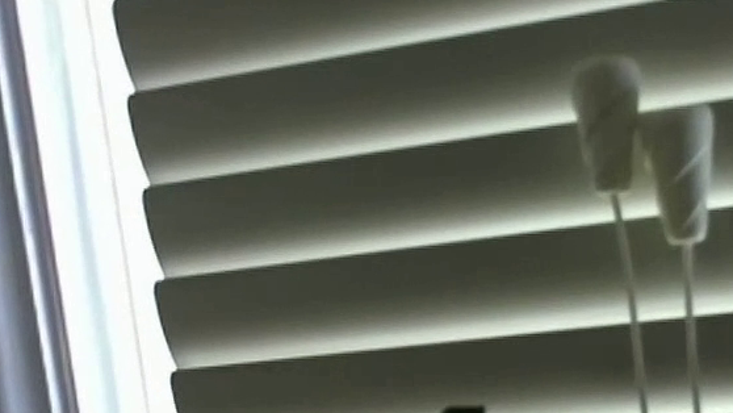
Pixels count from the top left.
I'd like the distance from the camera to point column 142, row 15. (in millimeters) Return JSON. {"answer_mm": 222}
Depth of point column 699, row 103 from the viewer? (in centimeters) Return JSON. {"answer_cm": 17.7}
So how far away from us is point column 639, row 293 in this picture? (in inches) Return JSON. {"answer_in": 7.2}
